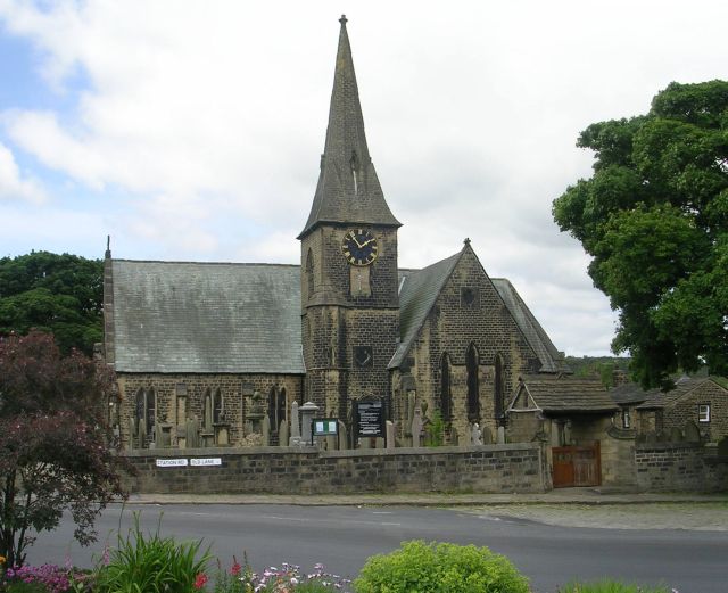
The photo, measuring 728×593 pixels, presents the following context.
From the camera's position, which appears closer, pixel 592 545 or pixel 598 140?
pixel 592 545

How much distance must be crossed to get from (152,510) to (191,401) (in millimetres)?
19439

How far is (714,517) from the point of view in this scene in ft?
69.6

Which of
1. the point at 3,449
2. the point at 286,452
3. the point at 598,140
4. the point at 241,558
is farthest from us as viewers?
the point at 598,140

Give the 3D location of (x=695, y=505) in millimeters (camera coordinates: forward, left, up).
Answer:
(24484, -8321, -5252)

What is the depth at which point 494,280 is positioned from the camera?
47.9 m

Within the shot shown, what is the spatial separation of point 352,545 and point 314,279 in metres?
27.3

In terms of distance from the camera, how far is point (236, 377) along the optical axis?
134ft

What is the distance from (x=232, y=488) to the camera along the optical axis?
82.3ft

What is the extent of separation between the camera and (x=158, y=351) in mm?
40625

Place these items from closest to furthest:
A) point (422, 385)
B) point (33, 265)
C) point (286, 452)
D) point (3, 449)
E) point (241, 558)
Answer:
point (3, 449) < point (241, 558) < point (286, 452) < point (422, 385) < point (33, 265)

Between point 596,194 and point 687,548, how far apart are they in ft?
49.5

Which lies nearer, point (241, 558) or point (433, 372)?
point (241, 558)

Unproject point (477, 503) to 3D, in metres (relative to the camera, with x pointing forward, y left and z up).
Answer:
(24.41, -2.83, -5.18)

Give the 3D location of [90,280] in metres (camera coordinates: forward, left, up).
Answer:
(62.84, 17.62, 1.03)

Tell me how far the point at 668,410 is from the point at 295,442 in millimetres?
34293

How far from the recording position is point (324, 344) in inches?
1559

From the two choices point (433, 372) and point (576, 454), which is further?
point (433, 372)

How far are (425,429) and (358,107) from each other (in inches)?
629

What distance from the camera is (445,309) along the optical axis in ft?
132

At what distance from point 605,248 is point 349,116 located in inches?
710

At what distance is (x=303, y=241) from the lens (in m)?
44.1

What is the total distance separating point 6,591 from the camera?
10.3 m
